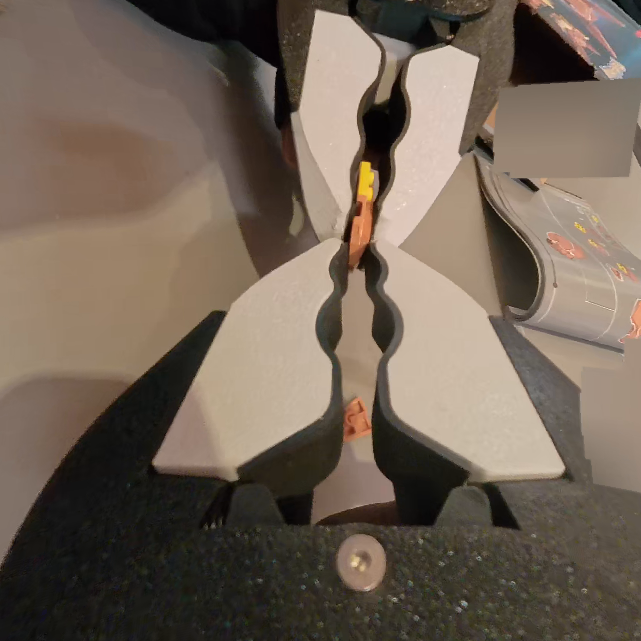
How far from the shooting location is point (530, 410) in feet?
0.237

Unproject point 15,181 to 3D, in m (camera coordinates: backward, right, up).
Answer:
(-0.188, -0.130, 0.062)

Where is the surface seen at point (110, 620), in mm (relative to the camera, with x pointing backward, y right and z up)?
(-51, -22, -31)

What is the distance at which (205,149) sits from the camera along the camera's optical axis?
23.1cm

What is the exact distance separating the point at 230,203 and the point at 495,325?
0.170m

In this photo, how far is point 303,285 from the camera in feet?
0.341

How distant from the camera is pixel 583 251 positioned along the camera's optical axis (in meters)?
0.268

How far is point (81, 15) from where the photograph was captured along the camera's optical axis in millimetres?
239

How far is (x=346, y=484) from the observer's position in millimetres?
184

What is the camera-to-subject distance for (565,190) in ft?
1.156

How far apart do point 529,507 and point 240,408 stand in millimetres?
48

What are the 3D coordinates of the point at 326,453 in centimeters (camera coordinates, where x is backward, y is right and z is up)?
(-7.6, 0.2, -2.2)

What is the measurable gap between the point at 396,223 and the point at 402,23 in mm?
84

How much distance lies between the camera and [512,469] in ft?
0.212

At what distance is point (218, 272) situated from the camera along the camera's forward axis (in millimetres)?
204
